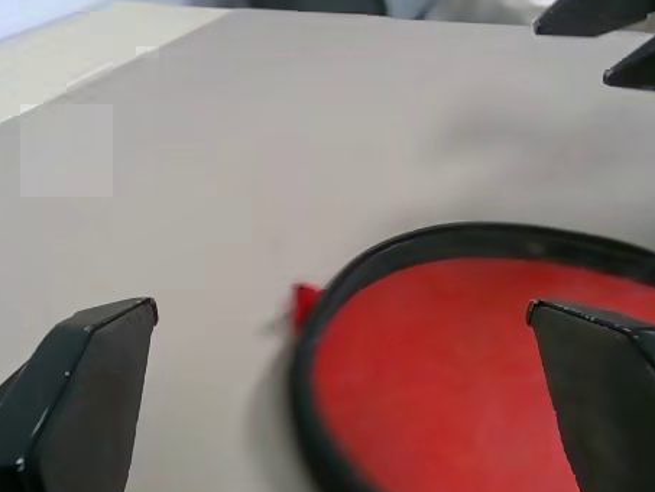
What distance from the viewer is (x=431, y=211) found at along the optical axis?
323 mm

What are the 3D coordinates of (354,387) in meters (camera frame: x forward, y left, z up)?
(0.212, -0.010, -0.053)

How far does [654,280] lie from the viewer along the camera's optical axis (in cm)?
25.7

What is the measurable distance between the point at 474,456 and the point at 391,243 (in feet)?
0.373

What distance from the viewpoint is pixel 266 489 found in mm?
186

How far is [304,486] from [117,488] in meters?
0.121

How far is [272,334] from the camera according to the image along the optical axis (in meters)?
0.244

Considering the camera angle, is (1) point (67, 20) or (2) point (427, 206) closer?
(2) point (427, 206)

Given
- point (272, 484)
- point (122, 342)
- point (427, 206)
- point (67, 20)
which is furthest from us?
point (67, 20)

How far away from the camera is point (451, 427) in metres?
0.198

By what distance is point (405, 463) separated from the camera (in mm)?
186

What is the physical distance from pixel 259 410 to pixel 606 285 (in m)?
0.162

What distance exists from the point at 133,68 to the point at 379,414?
1.545 feet

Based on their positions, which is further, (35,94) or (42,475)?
(35,94)

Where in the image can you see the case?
(486, 398)

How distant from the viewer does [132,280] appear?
274 mm

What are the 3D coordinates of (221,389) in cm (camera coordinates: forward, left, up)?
(22.0, 4.1, -5.6)

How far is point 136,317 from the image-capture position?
0.303 ft
